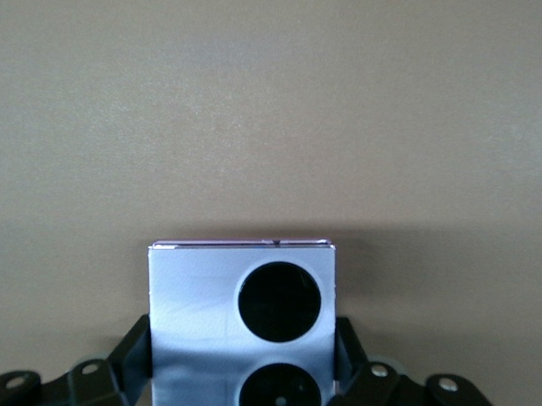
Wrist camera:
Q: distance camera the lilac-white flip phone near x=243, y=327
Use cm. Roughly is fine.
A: 13
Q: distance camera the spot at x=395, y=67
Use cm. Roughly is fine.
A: 15
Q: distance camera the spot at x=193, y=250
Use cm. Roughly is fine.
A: 13
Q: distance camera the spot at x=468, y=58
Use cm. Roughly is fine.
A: 15
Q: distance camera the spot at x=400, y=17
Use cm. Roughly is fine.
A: 15
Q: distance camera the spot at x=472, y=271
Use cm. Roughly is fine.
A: 15
